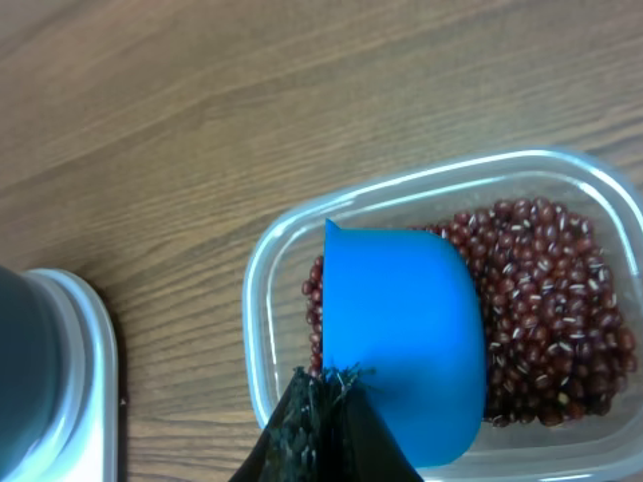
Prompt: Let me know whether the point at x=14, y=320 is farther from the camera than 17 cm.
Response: yes

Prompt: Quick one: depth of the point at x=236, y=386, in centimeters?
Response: ~27.2 cm

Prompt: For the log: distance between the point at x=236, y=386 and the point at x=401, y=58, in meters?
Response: ~0.225 m

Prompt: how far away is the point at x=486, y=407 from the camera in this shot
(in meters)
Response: ~0.179 m

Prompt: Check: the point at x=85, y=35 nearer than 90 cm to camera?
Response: yes

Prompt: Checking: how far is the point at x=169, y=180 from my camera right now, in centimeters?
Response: ~32.5 cm

